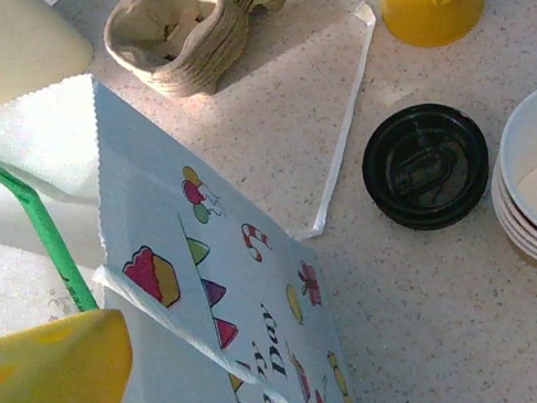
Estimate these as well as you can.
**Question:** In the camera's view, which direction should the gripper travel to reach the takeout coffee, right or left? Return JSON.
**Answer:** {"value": "right"}

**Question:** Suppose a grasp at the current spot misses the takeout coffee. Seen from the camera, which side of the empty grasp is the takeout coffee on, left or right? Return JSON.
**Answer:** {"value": "right"}

